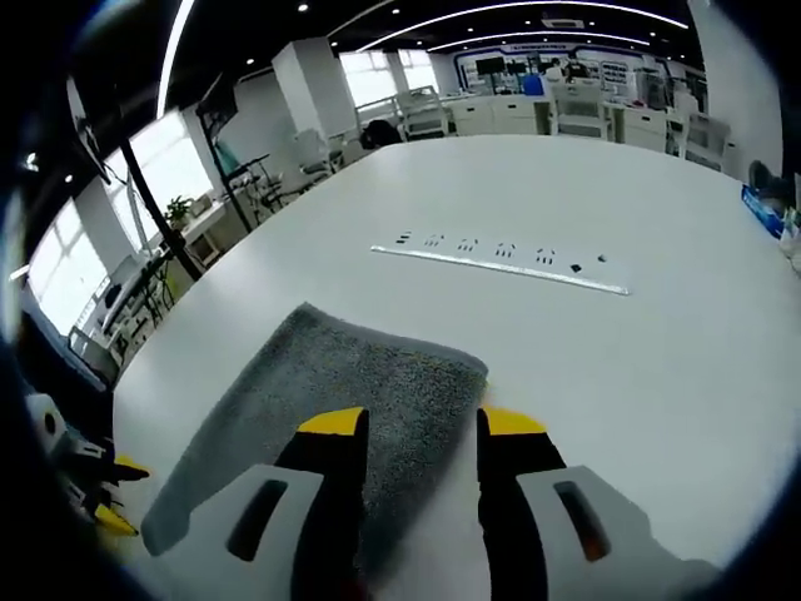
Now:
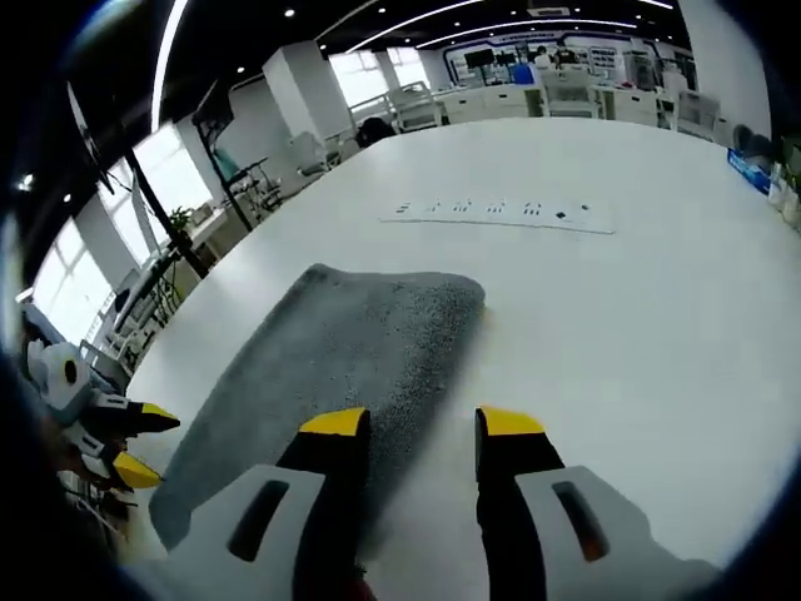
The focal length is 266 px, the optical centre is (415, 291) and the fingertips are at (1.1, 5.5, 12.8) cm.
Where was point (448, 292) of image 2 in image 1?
[448, 374]
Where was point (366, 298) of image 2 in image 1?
[359, 359]
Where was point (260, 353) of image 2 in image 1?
[251, 394]
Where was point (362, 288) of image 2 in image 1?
[354, 346]
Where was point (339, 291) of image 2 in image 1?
[331, 341]
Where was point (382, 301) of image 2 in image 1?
[374, 369]
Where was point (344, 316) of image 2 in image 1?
[337, 373]
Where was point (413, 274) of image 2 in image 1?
[410, 341]
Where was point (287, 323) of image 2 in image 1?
[275, 368]
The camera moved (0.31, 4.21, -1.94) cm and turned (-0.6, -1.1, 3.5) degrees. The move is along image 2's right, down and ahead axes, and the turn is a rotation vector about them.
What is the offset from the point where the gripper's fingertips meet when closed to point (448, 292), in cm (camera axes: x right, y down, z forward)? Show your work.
Match in image 1: (448, 374)
Lens distortion: small
With the camera's turn undone = (448, 374) rotated by (0.6, 1.1, -3.5) degrees = (458, 369)
Parallax in y = 369 - 292 = 77 px
Pixels from centre = 369 - 291 = 78 px
Depth = (focal length * move down - pixels from centre * move ahead) / parallax = (266 * 4.21 - 78 * (-1.94)) / 77 = (1119.86 - (-151.32)) / 77 = 1271.18 / 77 = 16.5 cm
Right of the camera = (x - centre x) * depth / focal length = (448 - 415) * 16.5 / 266 = 2.0 cm
Down from the camera = (y - centre y) * depth / focal length = (292 - 291) * 16.5 / 266 = 0.1 cm
Offset = (right, down, depth) - fingertips = (2.0, 0.1, 16.5) - (1.1, 5.5, 12.8) = (0.9, -5.4, 3.7) cm
Is that point where the fingertips would close? no
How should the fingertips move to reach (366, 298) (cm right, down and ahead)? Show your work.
Match in image 1: (359, 359)
Lens distortion: small
With the camera's turn undone = (359, 359) rotated by (0.6, 1.1, -3.5) degrees = (369, 359)
Parallax in y = 359 - 298 = 61 px
Pixels from centre = 359 - 291 = 68 px
Depth = (focal length * move down - pixels from centre * move ahead) / parallax = (266 * 4.21 - 68 * (-1.94)) / 61 = (1119.86 - (-131.92)) / 61 = 1251.78 / 61 = 20.5 cm
Right of the camera = (x - centre x) * depth / focal length = (366 - 415) * 20.5 / 266 = -3.8 cm
Down from the camera = (y - centre y) * depth / focal length = (298 - 291) * 20.5 / 266 = 0.5 cm
Offset = (right, down, depth) - fingertips = (-3.8, 0.5, 20.5) - (1.1, 5.5, 12.8) = (-4.9, -5.0, 7.7) cm
Is that point where the fingertips would close? no
